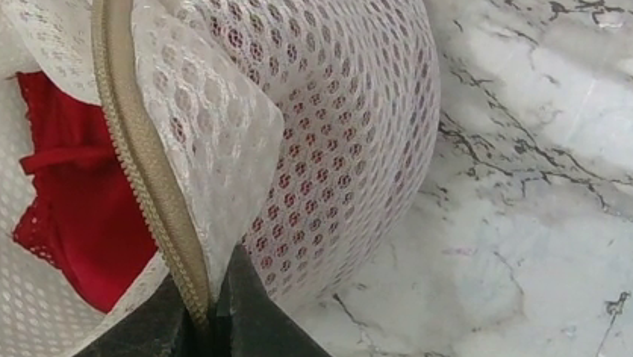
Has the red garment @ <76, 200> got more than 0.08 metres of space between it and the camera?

yes

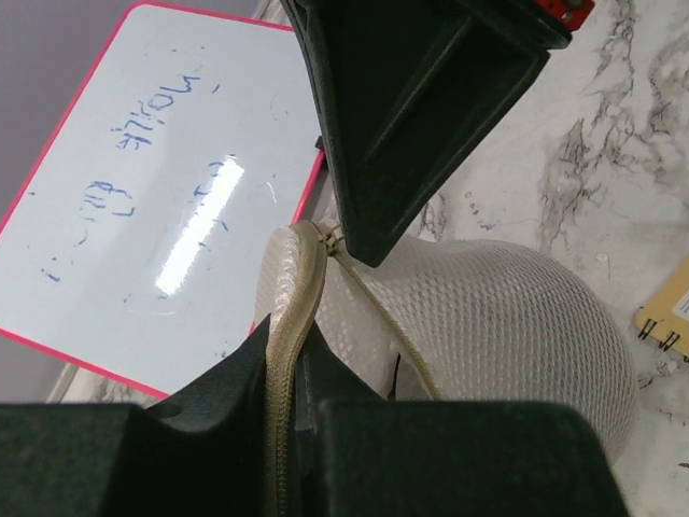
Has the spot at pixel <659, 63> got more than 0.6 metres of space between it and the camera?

no

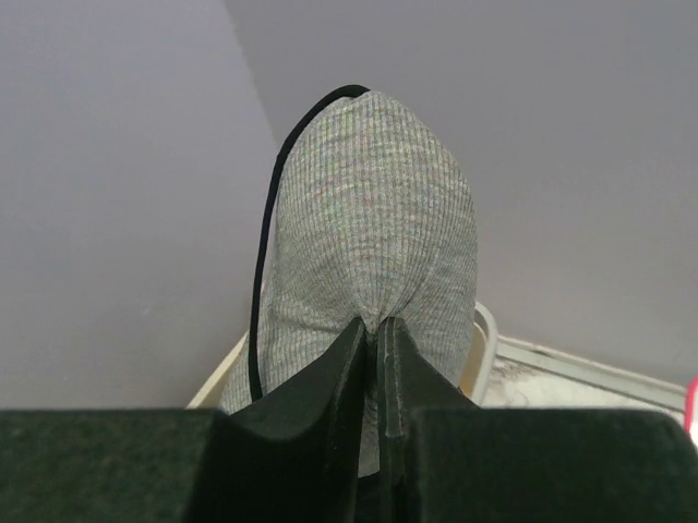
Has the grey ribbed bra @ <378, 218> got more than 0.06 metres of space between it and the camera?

yes

